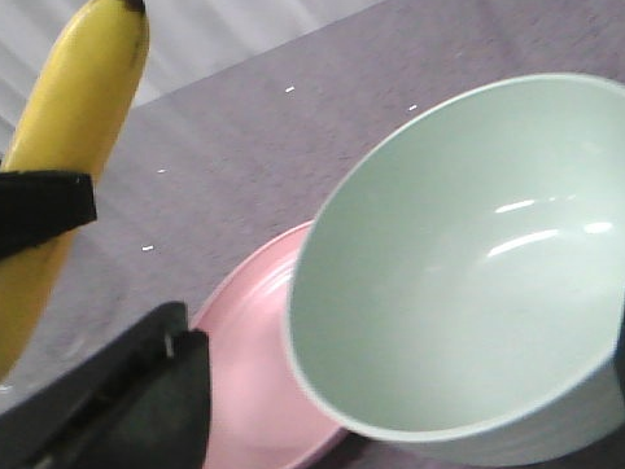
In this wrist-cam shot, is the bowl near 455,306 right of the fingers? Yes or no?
Yes.
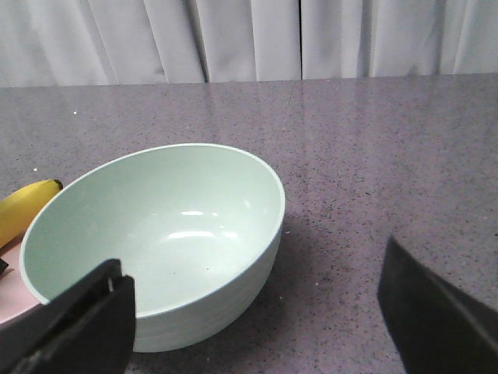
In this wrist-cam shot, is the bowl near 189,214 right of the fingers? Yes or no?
No.
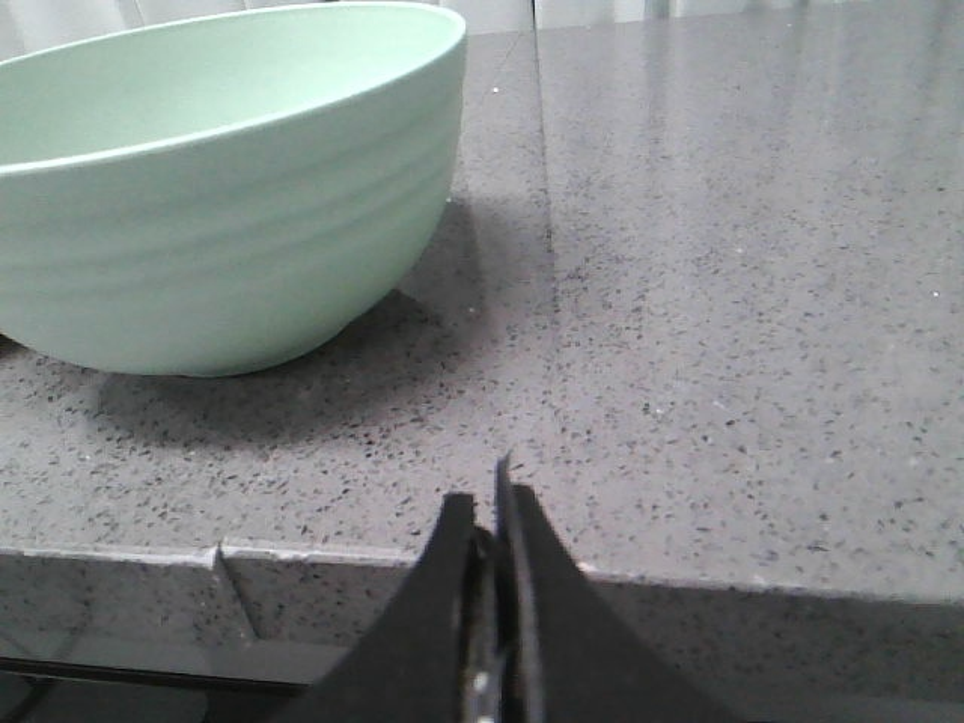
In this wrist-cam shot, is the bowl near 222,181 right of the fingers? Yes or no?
No.
